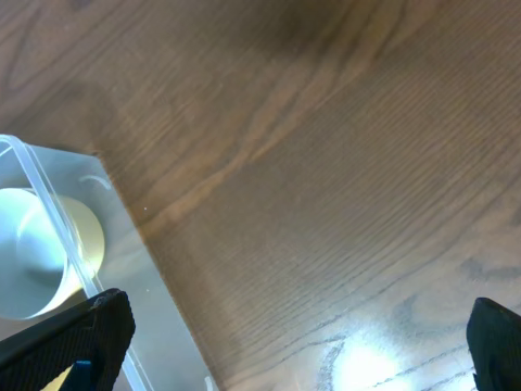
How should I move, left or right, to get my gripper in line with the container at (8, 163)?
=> left
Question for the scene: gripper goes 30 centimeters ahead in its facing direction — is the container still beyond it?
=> no
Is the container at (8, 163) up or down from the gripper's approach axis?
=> down
